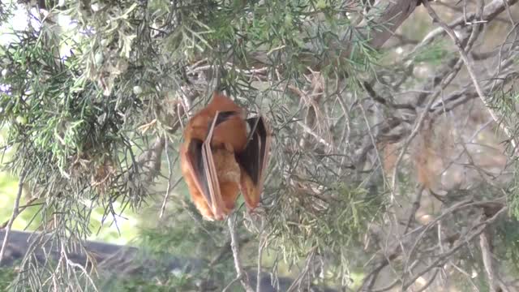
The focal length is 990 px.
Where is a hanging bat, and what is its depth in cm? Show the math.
Pixel: (224, 157)
Edges: (219, 219), (229, 99)
Size in pixels = √((229 − 219)² + (219 − 99)²) = 120 px
Actual size ≈ 7.8 cm
Depth = focal length × actual size / size in pixels = 990 × 7.8 / 120 = 64.3 cm
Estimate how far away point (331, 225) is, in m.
0.76
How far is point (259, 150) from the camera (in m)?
0.66
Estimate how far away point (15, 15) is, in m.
0.74
